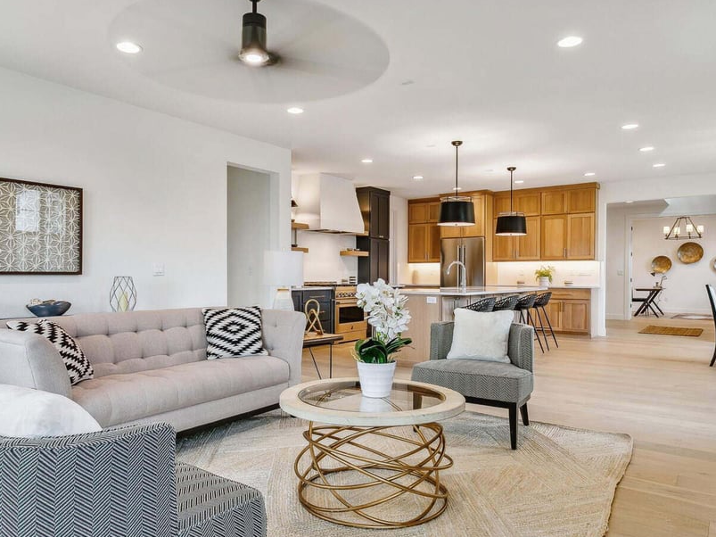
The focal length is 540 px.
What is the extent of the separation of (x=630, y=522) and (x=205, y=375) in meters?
2.32

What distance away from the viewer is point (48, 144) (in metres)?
4.22

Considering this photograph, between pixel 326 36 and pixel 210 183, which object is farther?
pixel 210 183

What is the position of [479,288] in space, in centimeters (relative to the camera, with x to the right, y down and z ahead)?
(182, 31, 833)

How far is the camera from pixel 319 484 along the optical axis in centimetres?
234

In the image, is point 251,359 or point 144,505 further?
point 251,359

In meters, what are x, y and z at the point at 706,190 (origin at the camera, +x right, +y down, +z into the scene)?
(5.18, -1.15, 8.44)

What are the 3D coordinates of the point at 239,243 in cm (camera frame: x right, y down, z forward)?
(-159, -32, 719)

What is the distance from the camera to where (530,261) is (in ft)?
32.9

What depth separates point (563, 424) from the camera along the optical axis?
12.4 feet

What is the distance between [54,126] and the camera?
426cm

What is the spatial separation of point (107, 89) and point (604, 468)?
4489mm

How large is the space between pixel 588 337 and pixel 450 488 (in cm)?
731

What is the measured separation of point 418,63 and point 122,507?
141 inches

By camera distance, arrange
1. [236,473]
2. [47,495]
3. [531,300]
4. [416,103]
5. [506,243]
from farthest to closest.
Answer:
[506,243], [531,300], [416,103], [236,473], [47,495]

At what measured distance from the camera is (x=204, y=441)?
3.34m

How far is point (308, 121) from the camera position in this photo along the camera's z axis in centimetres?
541

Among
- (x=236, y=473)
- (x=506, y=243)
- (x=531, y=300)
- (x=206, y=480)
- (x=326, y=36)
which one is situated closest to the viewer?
(x=206, y=480)

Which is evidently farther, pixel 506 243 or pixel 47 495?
pixel 506 243

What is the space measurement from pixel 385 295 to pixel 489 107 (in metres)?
3.15

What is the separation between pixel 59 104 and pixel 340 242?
18.0ft

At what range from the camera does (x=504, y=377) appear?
3247 mm

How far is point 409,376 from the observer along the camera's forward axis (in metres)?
5.55
